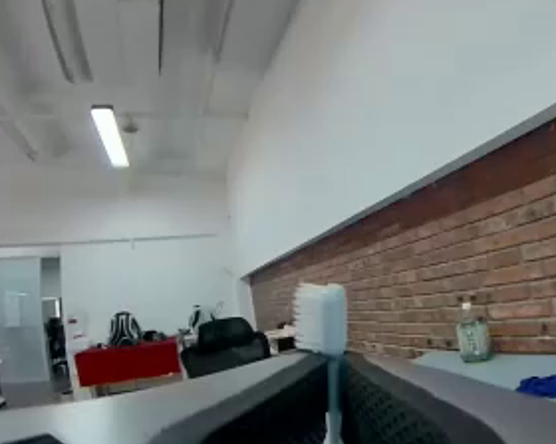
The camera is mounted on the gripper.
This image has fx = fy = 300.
1. Please tell me the depth of the point at (191, 106) as seen from the camera. I need it in cm. No need to be exact.
338 centimeters
2. Please estimate how far the point at (189, 244) lies from the point at (535, 127). I need it in cm. No need to be exact.
458 centimeters
3. Pick the farther one: the point at (350, 429) or the point at (535, 127).
the point at (535, 127)
4. Which is nearer in depth, the point at (138, 365) or the point at (501, 8)?
the point at (501, 8)
5. Estimate the camera's range to the point at (189, 244). I need it in cm. No need to be exact.
466 centimeters
6. Need depth of the point at (304, 345) from the camera. I need it in cm. No need to be exact.
11 centimeters
